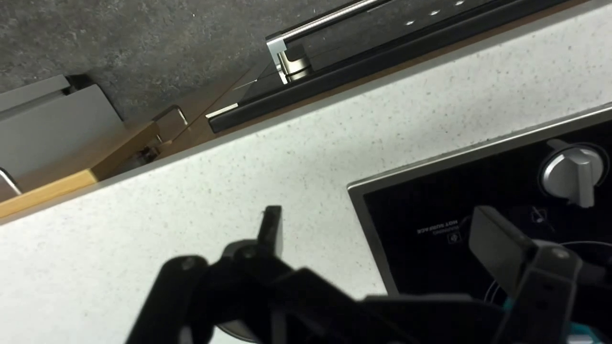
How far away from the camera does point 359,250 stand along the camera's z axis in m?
0.323

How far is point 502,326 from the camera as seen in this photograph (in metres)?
0.075

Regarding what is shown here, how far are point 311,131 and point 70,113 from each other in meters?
1.024

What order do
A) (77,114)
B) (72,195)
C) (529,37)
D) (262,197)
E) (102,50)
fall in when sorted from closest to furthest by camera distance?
(529,37)
(262,197)
(72,195)
(77,114)
(102,50)

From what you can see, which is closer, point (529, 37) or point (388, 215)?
point (529, 37)

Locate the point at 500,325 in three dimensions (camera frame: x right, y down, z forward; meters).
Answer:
(0.042, 0.033, 0.076)

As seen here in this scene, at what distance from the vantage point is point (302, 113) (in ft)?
0.894

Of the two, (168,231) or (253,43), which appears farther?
(253,43)

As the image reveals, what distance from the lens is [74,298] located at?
0.372 metres

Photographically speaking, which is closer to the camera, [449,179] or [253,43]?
[449,179]

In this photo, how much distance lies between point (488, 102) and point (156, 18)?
1075 mm

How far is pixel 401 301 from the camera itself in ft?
0.311

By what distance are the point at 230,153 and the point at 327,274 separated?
0.492 feet

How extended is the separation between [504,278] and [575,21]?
196 mm

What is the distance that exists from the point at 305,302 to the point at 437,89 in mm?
213

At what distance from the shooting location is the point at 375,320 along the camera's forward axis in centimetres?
7.6

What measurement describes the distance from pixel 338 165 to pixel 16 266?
0.344m

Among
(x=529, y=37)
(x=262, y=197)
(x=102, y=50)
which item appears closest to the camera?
(x=529, y=37)

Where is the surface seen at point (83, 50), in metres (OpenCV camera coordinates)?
(-0.706, -0.387, 1.106)

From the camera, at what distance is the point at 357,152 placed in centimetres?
27.9

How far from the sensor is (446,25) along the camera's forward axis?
368 mm

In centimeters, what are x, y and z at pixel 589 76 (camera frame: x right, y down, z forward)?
(19.5, -6.7, 24.3)

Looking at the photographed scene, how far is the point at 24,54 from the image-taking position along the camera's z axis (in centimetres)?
112.0
